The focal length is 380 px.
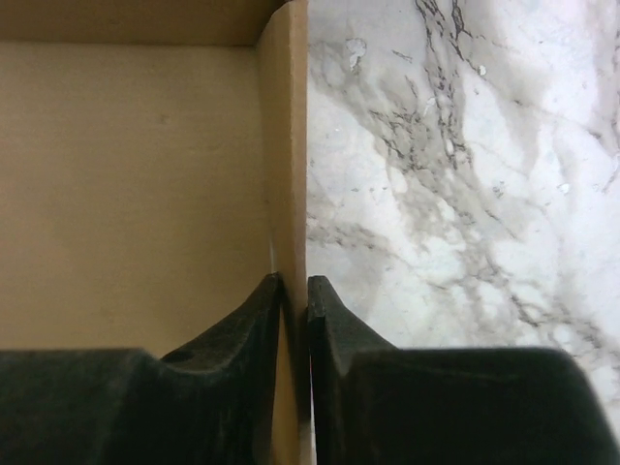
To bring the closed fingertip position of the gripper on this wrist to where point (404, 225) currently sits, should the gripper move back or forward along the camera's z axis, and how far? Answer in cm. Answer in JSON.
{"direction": "forward", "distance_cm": 3.1}

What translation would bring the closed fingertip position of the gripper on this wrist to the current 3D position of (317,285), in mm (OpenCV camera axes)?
(9, -1, -22)

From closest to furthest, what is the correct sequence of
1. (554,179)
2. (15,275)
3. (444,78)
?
(15,275), (444,78), (554,179)

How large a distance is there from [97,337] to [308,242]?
97mm

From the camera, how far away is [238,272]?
0.535 ft

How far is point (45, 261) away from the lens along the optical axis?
145mm

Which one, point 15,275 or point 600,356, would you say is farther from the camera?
point 600,356

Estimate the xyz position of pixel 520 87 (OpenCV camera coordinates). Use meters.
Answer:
(0.097, -0.068, 0.175)

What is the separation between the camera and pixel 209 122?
0.473 ft

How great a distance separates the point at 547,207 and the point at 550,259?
31 millimetres

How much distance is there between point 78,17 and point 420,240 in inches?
6.29

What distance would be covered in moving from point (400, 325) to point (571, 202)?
4.43 inches

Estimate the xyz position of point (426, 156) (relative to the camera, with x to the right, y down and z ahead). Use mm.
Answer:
(52, -35, 173)

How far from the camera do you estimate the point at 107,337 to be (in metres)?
0.158

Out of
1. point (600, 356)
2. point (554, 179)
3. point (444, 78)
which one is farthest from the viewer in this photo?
point (600, 356)

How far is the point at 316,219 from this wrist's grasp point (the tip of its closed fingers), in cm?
3.3

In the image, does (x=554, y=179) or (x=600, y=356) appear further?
(x=600, y=356)

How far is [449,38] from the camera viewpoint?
0.527 feet

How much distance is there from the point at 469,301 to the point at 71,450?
0.203m

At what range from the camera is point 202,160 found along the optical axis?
147mm

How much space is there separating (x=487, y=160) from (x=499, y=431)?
0.174 m

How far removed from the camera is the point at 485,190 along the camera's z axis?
18.6 centimetres

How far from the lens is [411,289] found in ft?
0.628

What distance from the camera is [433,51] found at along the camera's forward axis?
0.527 feet

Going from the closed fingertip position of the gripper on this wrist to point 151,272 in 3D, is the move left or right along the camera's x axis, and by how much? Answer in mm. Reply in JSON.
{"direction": "left", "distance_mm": 58}

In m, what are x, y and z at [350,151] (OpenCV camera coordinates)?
(0.016, -0.036, 0.164)

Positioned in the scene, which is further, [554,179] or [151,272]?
[554,179]
